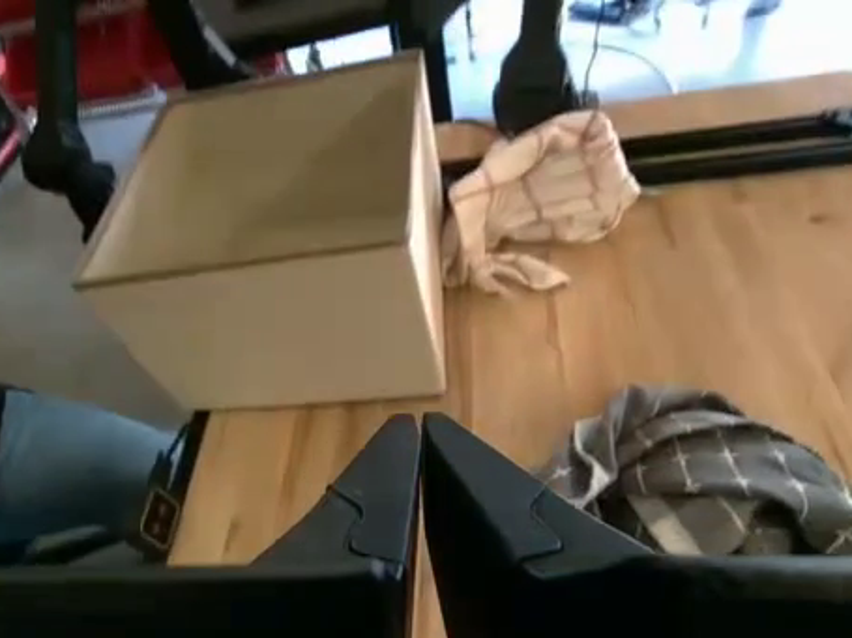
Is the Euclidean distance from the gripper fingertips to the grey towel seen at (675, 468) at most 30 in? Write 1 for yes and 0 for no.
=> 1
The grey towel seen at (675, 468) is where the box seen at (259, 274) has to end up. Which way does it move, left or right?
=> right
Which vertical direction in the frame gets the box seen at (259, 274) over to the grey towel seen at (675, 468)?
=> down
